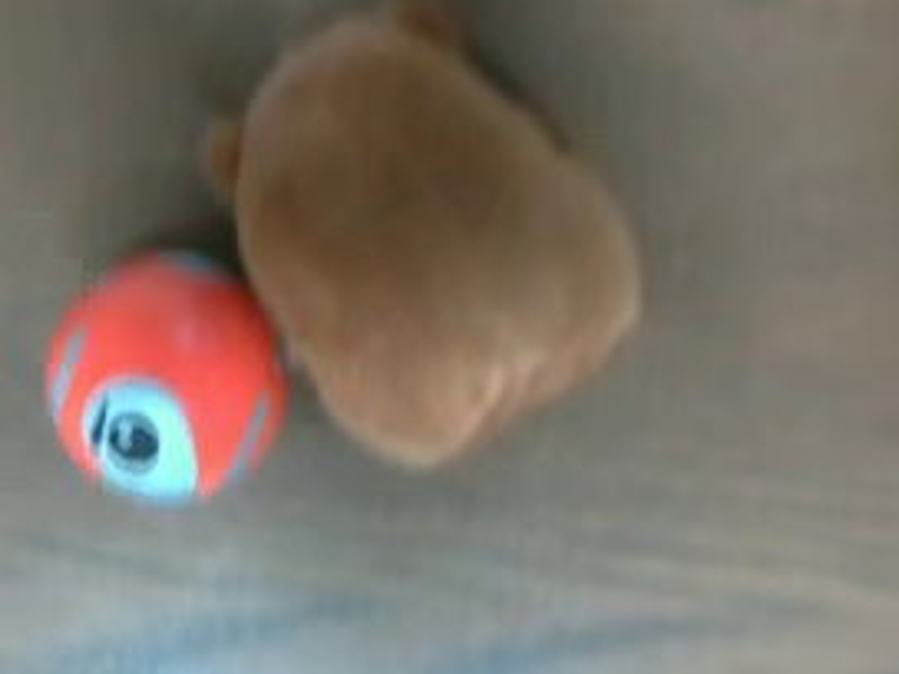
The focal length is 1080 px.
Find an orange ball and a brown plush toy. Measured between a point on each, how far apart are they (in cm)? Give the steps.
Orange ball: pixel (166, 388), depth ≈ 24.0 cm
Brown plush toy: pixel (431, 232), depth ≈ 22.1 cm
Difference across the image ≈ 6.7 cm
Depth difference = 24.0 - 22.1 = 1.9 cm
Straight-line distance = √(difference across the image² + depth difference²) = √(6.7² + 1.9²) = 7.0 cm
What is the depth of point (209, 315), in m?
0.25
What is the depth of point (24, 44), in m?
0.31
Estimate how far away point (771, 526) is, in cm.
30.0
